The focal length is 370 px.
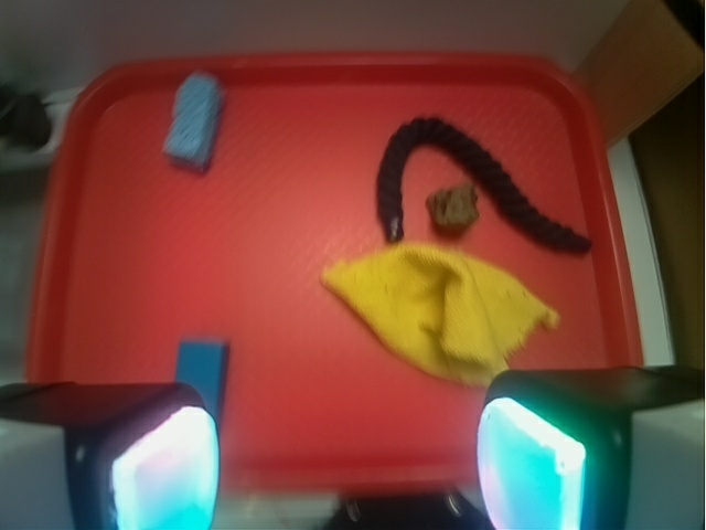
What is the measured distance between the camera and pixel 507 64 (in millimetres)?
272

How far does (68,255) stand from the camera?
0.254 m

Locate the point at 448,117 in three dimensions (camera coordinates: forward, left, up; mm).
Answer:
(274, -86, 117)

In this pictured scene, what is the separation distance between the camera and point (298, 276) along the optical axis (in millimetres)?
253

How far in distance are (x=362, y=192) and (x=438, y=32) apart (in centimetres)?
13.7

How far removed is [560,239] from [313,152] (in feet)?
0.612

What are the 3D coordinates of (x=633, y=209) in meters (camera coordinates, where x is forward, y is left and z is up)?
(0.260, -0.227, 0.046)

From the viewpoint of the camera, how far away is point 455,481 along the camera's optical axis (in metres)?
0.217

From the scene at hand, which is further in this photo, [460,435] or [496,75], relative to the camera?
[496,75]

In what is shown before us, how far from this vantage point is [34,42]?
24.8cm

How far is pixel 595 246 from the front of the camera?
0.822 feet

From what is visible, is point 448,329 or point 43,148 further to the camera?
point 43,148

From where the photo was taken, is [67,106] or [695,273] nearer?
[695,273]

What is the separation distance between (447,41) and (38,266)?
13.51 inches

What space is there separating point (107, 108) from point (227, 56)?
10.6 cm

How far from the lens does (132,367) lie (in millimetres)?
242

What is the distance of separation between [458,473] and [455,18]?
0.313 metres

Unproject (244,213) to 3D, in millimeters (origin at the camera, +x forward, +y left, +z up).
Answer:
(262, 66, 41)

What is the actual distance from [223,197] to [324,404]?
0.162m

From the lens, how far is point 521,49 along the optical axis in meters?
0.274

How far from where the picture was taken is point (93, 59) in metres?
0.271
